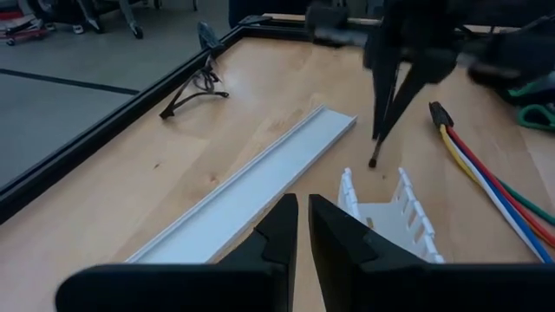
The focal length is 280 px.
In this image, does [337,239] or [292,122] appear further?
[292,122]

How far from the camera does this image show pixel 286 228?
0.076 meters

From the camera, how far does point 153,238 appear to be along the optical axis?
239mm

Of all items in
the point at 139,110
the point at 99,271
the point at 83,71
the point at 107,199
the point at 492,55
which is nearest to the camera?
the point at 99,271

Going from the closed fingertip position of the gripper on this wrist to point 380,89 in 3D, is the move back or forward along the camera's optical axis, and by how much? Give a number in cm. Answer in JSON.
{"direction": "forward", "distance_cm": 12.6}

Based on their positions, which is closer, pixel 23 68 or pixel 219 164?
pixel 219 164

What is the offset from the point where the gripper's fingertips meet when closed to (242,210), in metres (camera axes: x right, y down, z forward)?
(-0.044, 0.029, 0.152)

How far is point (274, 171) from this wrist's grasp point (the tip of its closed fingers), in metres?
0.190

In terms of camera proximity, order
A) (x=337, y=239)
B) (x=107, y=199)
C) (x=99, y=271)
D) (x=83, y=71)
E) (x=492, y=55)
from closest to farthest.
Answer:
(x=99, y=271) → (x=337, y=239) → (x=492, y=55) → (x=107, y=199) → (x=83, y=71)

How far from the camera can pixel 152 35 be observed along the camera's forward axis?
288.5 cm

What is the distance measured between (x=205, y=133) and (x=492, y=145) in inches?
13.31

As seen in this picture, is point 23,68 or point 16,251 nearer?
point 16,251

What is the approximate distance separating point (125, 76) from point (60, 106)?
1.648ft

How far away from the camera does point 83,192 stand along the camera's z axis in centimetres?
28.7

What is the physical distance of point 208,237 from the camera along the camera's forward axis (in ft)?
0.786

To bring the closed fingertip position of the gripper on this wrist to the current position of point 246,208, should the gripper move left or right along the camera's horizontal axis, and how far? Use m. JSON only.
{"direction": "left", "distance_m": 0.041}

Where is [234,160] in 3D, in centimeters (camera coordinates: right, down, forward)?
(-5.0, 0.3, 31.4)

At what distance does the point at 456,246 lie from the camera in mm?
224

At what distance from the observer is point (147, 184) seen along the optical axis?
293 mm

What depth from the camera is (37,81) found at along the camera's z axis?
2.207m

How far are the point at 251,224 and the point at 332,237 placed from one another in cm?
18.3

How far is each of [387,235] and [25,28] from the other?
398.1cm

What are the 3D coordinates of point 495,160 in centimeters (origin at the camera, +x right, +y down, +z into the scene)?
(22.9, 0.3, 29.5)

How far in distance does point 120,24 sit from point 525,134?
12.824 ft

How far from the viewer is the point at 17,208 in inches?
10.70

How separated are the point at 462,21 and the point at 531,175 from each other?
0.180 metres

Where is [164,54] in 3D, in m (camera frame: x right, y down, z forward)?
(-1.035, -0.938, 2.513)
